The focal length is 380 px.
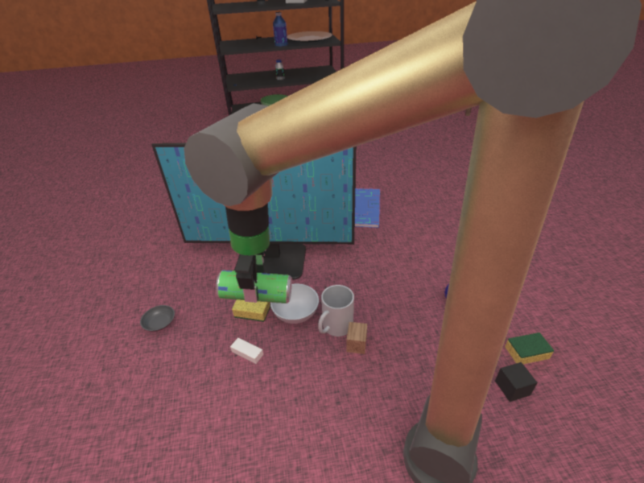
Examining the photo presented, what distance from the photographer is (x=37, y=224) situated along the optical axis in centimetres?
147.2

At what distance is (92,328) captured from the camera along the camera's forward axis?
1056 mm

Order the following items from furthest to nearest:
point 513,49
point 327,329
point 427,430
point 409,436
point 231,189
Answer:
1. point 327,329
2. point 409,436
3. point 427,430
4. point 231,189
5. point 513,49

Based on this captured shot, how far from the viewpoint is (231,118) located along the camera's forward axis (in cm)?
50.6

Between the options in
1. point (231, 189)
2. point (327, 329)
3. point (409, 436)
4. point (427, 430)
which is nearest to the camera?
point (231, 189)

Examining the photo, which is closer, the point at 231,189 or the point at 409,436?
the point at 231,189

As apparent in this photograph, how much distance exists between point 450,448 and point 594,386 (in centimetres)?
47.2

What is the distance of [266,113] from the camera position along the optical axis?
45.5 cm

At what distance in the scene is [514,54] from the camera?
272mm

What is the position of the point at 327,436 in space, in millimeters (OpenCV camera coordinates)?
(11, 412, 804)

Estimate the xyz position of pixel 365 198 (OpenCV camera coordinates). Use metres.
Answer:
(0.170, -0.170, 1.505)

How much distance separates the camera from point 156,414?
2.806ft

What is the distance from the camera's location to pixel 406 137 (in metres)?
1.977

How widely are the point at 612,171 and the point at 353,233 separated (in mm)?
1261

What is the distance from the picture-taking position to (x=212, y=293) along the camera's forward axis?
114.6 cm

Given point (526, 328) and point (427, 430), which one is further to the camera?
point (526, 328)

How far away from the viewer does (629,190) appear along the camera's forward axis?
1505mm

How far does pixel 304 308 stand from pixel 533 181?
81.7cm

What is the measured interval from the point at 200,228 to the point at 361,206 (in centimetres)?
60.8

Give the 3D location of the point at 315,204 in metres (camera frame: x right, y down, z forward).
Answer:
(-0.017, -0.105, 1.097)

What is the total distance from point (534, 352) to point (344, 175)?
637mm

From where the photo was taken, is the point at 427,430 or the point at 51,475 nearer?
the point at 427,430

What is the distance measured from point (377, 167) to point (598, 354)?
1.089 m
